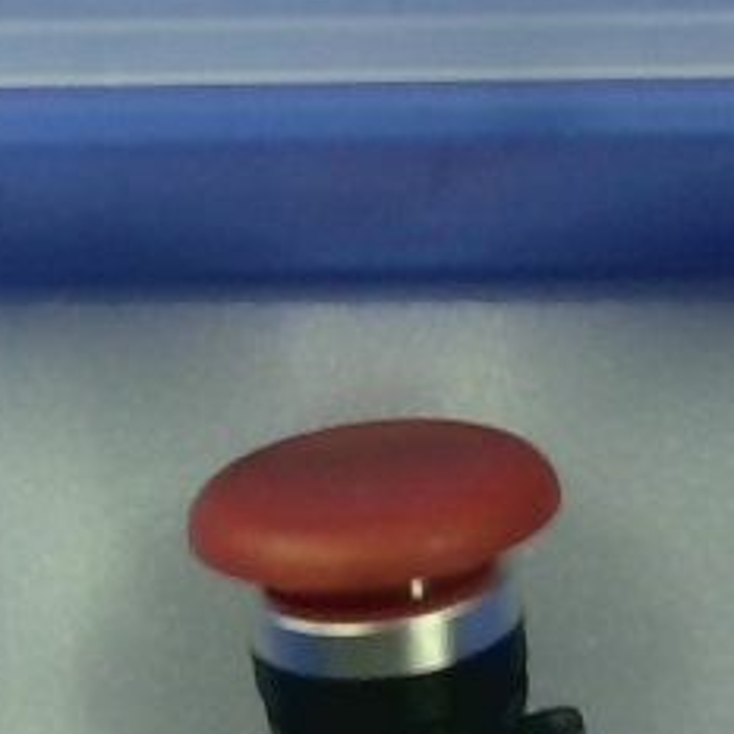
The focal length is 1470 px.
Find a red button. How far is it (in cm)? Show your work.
Position in the image: (382, 511)
Edge pixels: (189, 522), (554, 506)
Apparent span = √((554 − 189)² + (522 − 506)²) = 365 px
Real span ≈ 3.8 cm
Depth = focal length × real span / apparent span = 1470 × 3.8 / 365 = 15.3 cm
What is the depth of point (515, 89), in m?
0.133
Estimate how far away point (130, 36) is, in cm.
13.5
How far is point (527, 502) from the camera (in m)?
0.152
